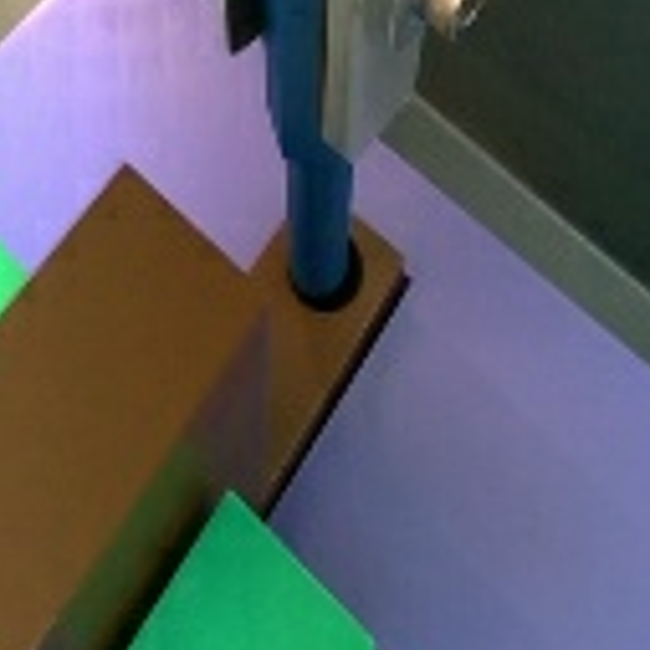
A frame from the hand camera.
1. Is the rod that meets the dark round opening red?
No, it is blue.
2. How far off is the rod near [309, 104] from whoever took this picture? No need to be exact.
It's about 146 mm away.
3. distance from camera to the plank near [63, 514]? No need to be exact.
Close to 105 mm.
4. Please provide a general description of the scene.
A blue rod-like part extends downward from the top of the image to a dark round opening in a brown piece. Another brown block and bright green pieces lie nearby on a pale purple surface. A grey strip borders a dark area at the upper right.
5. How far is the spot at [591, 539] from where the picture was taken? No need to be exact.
Looks like 195 mm.
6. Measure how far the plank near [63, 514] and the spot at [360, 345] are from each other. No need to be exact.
106 mm
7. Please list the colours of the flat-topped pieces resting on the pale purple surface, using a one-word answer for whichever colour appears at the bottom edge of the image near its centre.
Green
